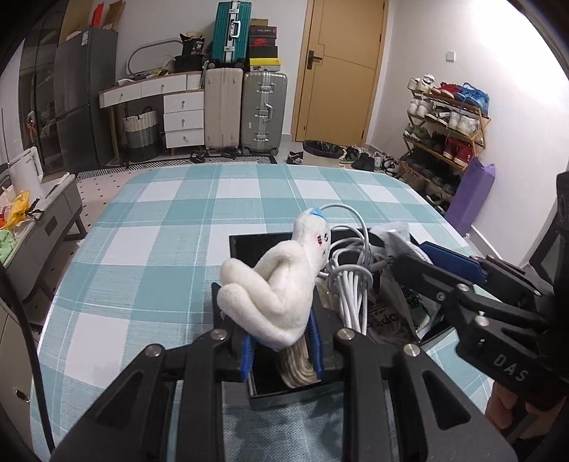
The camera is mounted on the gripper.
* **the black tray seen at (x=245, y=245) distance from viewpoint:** 0.17m.
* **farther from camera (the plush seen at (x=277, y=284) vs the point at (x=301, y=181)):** The point at (x=301, y=181).
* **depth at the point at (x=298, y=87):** 1.81m.
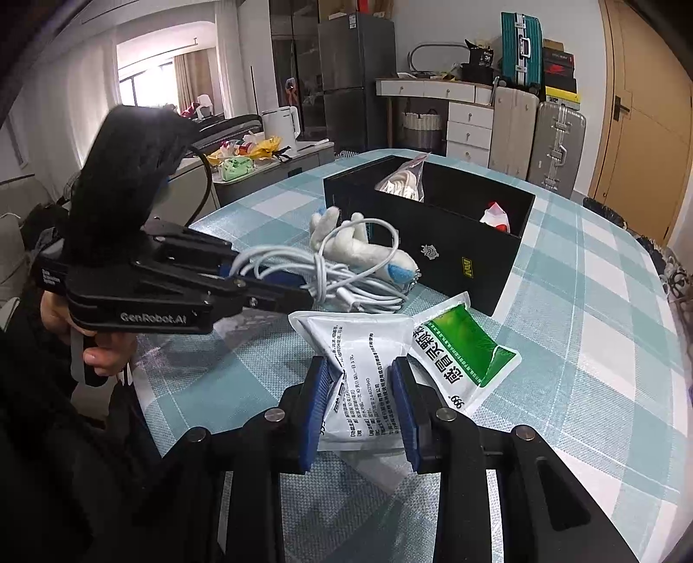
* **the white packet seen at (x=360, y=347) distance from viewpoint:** 0.13m.
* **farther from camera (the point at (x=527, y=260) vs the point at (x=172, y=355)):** The point at (x=527, y=260).
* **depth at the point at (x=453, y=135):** 1.60m.
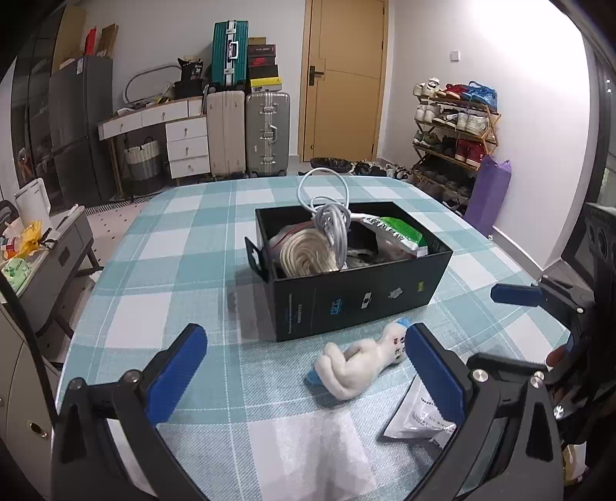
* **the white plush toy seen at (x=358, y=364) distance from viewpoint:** 0.15m.
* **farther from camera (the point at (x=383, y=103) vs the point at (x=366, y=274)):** The point at (x=383, y=103).
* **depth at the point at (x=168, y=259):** 0.28m.
